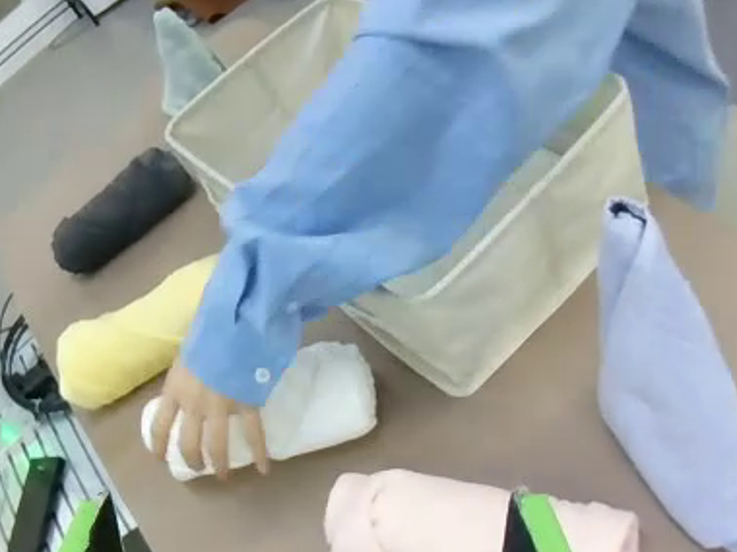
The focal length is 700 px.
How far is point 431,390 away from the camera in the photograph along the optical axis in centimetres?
61.8

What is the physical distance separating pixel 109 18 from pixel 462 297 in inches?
157.53

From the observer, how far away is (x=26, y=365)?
1.023 metres

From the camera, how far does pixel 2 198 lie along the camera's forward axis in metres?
2.968

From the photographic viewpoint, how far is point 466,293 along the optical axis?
1.711 ft

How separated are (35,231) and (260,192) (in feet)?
2.363

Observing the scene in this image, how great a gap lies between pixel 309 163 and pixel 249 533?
0.342 metres

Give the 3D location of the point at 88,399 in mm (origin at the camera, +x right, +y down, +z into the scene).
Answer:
(-298, 131, 705)

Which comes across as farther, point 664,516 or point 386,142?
point 664,516

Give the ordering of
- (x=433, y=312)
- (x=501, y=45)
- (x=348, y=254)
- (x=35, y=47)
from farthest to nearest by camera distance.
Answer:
(x=35, y=47)
(x=433, y=312)
(x=348, y=254)
(x=501, y=45)

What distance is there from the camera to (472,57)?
0.426 metres

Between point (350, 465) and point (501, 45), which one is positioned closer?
point (501, 45)

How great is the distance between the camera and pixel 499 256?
525 mm

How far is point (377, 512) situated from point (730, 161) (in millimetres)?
1668

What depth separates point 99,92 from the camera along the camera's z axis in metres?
3.222

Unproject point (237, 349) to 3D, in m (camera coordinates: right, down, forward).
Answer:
(-0.089, 0.050, 0.476)

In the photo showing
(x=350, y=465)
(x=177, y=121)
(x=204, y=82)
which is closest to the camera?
(x=350, y=465)

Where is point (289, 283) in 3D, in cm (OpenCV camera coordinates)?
(-5.0, 0.5, 45.1)

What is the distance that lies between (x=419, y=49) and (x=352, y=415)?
0.295 meters

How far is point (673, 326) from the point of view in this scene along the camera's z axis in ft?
1.390

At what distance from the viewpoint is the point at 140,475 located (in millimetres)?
669

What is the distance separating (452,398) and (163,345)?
301mm

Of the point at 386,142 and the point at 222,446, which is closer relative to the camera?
the point at 386,142
